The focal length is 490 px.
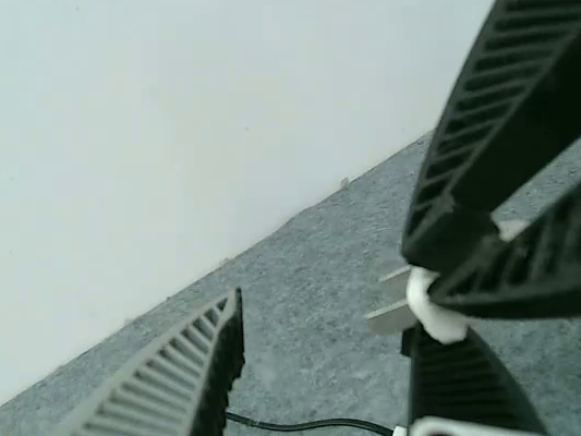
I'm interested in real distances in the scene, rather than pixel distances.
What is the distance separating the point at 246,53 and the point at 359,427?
0.391 meters

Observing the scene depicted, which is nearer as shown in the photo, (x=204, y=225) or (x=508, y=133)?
(x=508, y=133)

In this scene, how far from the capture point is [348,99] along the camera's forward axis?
620 millimetres

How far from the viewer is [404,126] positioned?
2.249ft

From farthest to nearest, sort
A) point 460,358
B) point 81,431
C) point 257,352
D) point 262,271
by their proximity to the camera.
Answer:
point 262,271 > point 257,352 > point 460,358 > point 81,431

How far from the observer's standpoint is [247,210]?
574 mm

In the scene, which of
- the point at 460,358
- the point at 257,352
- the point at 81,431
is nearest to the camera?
the point at 81,431

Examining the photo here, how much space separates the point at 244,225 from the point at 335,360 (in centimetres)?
23.5

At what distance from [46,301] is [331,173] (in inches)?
13.89

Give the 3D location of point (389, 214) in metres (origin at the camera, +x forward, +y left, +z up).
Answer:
(0.560, -0.113, 0.004)

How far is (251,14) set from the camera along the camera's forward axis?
530 mm

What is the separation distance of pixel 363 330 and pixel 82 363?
0.937 ft

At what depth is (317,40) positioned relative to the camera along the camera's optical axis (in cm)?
57.8

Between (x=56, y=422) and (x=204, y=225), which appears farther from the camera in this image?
(x=204, y=225)

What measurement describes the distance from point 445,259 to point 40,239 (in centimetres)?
44.7

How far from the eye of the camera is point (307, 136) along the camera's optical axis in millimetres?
599

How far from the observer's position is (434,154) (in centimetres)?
10.3

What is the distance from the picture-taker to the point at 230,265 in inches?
22.45

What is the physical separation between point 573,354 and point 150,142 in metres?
0.408

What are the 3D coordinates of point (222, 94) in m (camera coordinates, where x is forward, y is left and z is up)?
(0.530, 0.073, 0.133)

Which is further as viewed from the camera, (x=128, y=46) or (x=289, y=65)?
(x=289, y=65)

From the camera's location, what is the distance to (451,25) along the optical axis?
27.31 inches

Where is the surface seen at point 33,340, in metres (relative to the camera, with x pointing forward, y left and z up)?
(0.476, 0.247, -0.118)
